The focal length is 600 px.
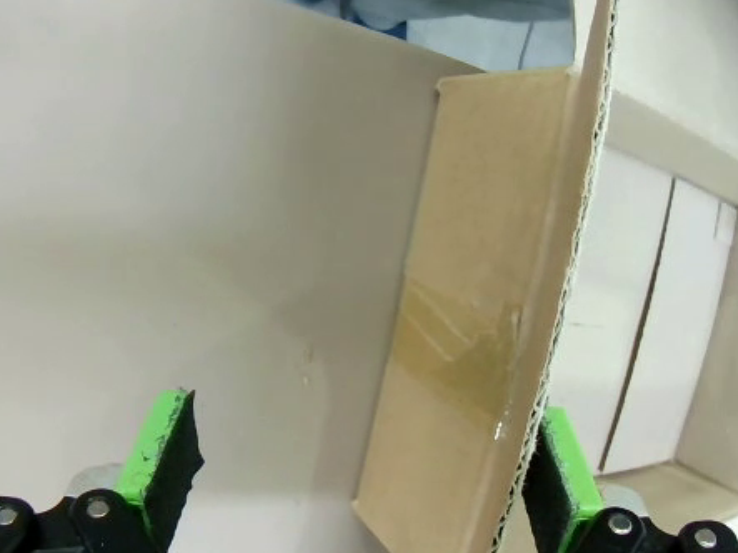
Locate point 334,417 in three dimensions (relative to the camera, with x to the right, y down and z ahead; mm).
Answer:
(-19, 79, 332)

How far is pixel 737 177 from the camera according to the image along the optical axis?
1.187 feet

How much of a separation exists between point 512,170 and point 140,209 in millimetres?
168

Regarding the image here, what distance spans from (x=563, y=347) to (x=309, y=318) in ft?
0.622

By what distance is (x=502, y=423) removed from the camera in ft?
0.800

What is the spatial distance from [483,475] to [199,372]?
0.478 feet

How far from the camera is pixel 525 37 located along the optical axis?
4.588 feet

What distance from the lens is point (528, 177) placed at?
0.251m

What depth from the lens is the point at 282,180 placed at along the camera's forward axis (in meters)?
0.290

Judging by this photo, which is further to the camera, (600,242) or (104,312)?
(600,242)

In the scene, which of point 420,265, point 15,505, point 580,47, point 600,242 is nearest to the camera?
point 15,505

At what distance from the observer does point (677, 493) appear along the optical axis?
0.441 m

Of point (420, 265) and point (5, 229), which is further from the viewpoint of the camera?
point (420, 265)

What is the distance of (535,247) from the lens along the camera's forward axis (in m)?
0.242

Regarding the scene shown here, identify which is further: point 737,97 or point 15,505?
point 737,97

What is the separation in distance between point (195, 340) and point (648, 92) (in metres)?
0.250

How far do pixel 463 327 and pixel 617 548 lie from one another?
0.618ft

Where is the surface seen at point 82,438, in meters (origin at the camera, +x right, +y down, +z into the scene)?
(-0.140, 0.081, 0.268)

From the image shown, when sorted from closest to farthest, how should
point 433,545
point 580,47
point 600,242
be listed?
point 580,47, point 433,545, point 600,242

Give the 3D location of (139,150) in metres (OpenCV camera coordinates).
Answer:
(-0.103, -0.057, 0.256)

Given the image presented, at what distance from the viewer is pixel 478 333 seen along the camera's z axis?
0.876 feet

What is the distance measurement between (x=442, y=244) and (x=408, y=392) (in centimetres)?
7.9

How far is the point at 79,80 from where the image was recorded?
0.236 metres
